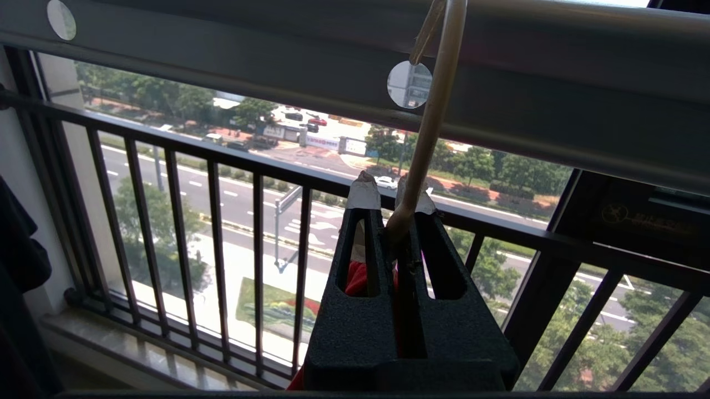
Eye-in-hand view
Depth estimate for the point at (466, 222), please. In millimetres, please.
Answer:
It's roughly 602 millimetres from the lens.
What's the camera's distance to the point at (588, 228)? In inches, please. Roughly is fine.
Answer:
22 inches.
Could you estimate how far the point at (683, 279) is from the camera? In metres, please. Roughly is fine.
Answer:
Roughly 0.55 metres from the viewpoint.
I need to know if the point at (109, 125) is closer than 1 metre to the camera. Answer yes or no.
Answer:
yes
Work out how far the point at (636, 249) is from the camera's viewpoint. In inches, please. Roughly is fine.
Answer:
It's roughly 22 inches from the lens.
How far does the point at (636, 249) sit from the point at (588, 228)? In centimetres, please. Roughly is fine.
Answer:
It's about 8 centimetres.
